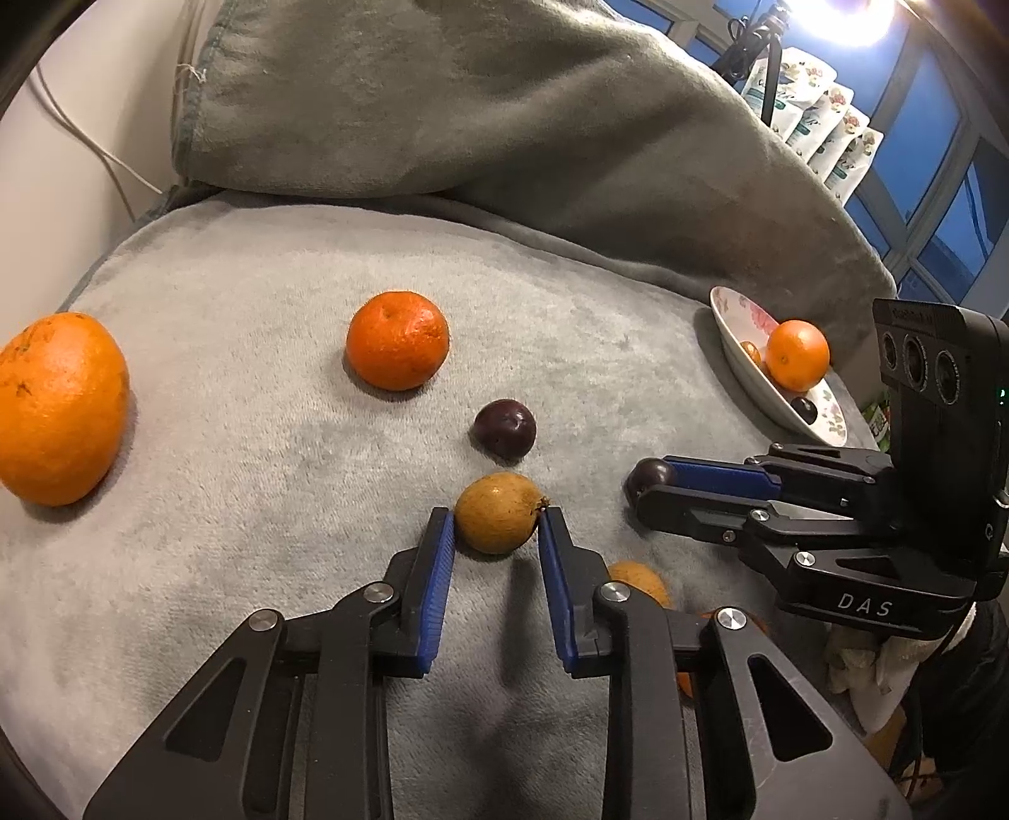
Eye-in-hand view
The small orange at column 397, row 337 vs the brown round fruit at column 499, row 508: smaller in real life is the brown round fruit.
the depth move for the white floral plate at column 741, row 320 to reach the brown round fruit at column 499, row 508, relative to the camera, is closer
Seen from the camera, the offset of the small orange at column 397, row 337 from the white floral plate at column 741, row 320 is 26 cm left, 6 cm down and 17 cm back.
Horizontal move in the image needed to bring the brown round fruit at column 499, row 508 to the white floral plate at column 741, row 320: right.
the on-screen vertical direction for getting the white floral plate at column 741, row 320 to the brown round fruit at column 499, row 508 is down
